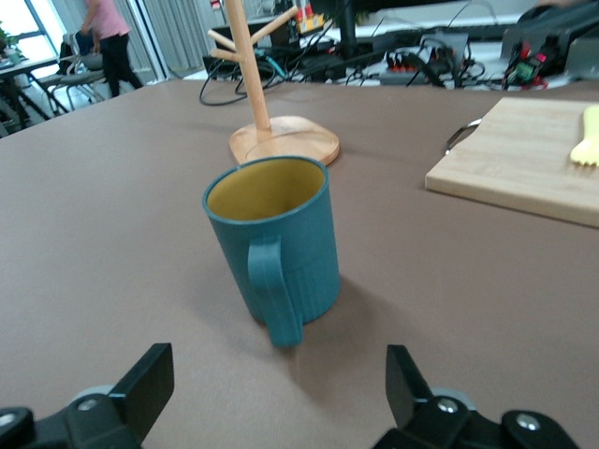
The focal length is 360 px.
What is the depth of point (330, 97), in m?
0.687
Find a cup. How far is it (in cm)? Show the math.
Position in the image: (267, 208)
Edge pixels: (253, 160), (319, 315)
Span in pixels = sqrt((319 - 253)**2 + (315 - 160)**2) = 168 px
Real span ~ 12.1 cm
Distance from the camera = focal length * real span / span in pixels = 360 * 12.1 / 168 = 25.9 cm
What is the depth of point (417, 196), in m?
0.365
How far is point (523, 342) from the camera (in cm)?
21.7
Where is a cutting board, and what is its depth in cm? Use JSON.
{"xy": [512, 164], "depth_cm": 35.2}
